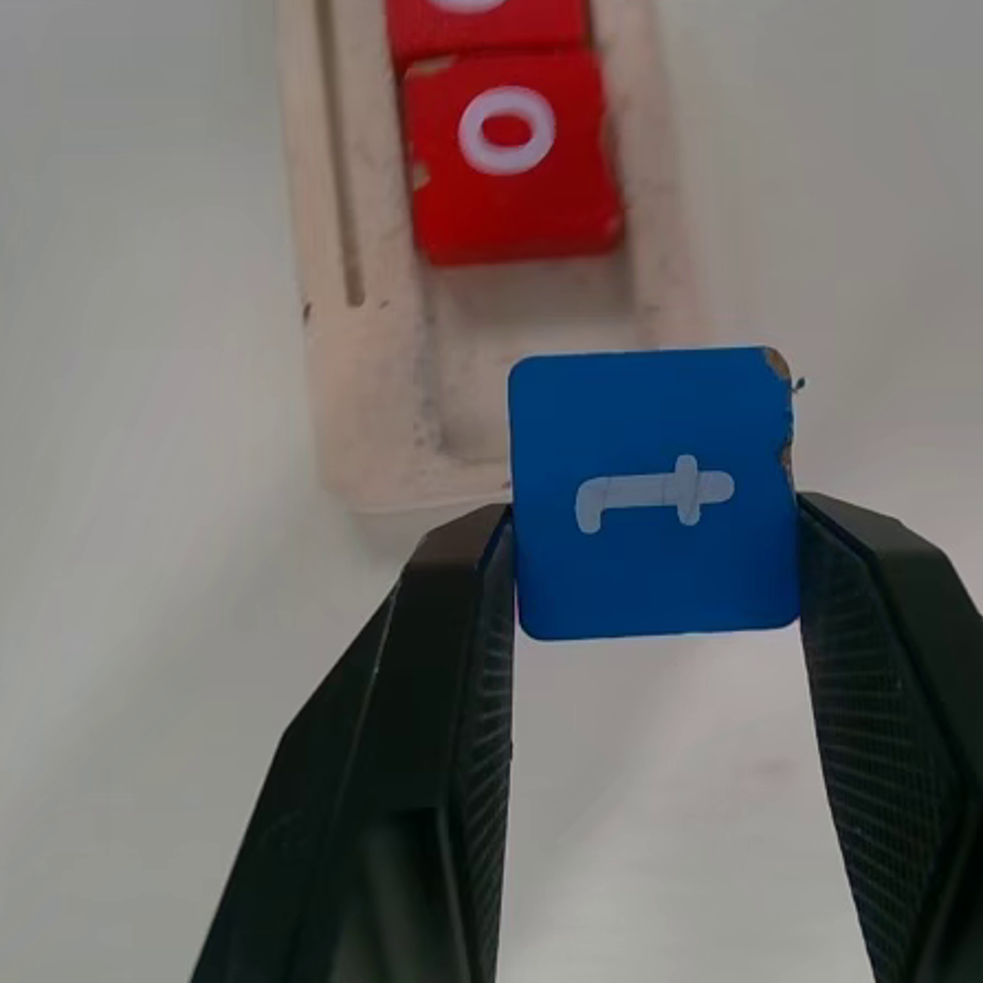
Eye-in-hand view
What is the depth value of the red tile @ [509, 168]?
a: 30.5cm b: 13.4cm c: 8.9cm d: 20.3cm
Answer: b
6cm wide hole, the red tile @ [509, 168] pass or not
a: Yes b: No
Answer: a
